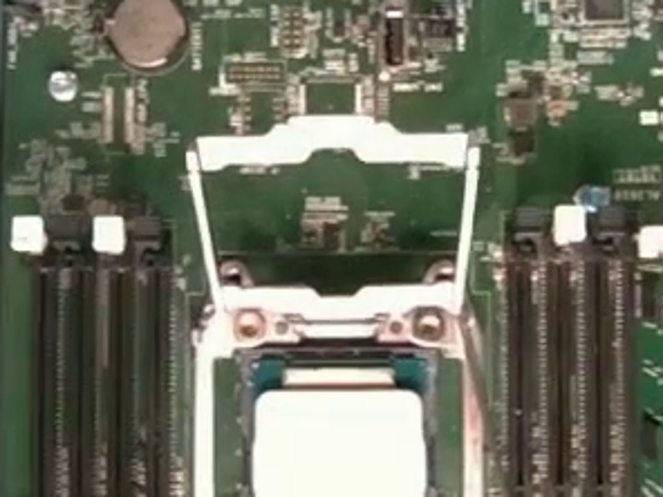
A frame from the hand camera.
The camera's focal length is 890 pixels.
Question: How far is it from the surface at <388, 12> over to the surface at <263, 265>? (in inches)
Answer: ~2.9 inches

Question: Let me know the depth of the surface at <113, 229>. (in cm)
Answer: ~22.0 centimeters

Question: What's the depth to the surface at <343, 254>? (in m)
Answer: ~0.237 meters

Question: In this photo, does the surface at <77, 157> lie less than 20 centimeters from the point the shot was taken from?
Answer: nope

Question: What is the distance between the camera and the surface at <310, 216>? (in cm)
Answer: ~23.7 centimeters

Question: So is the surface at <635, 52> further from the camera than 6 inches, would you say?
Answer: yep

